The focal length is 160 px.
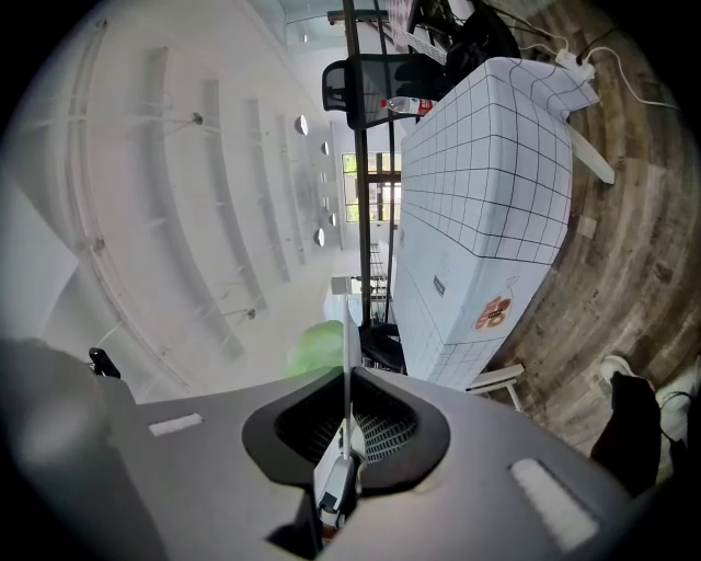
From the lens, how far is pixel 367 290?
1454 mm

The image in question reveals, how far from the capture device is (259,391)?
6.6cm

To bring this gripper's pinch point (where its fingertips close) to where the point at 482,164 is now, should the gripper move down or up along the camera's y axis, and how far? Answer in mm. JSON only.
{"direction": "up", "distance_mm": 299}

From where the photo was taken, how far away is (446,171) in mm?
391

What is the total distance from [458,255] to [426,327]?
34.3 centimetres

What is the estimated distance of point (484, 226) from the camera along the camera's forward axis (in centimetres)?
28.1

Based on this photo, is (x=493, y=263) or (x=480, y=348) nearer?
(x=493, y=263)

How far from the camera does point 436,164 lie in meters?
0.44

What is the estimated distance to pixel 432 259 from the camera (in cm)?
57.2

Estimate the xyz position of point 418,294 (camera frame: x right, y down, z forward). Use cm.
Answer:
(30.8, 4.4, 72.9)

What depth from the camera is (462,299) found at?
385mm

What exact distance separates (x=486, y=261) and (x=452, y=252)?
0.12 m

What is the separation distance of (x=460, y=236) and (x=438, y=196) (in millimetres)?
183

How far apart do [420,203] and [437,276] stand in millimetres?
340

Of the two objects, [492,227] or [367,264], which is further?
[367,264]

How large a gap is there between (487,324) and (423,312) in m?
0.28

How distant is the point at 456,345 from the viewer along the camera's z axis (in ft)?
1.55

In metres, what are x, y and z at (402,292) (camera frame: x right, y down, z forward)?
(0.329, 0.049, 1.048)

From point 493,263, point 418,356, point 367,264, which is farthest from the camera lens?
point 367,264

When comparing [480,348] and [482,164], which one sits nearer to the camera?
[482,164]

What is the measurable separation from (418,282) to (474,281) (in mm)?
380

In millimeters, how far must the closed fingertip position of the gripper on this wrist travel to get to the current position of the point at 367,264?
1248

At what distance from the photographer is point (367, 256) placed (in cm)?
129.7

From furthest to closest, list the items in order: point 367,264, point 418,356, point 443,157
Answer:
point 367,264 → point 418,356 → point 443,157

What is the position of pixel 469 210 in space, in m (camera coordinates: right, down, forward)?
(0.276, -0.173, 0.324)

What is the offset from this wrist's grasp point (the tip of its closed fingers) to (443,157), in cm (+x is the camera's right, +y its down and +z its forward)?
(28.0, -43.5, 28.2)
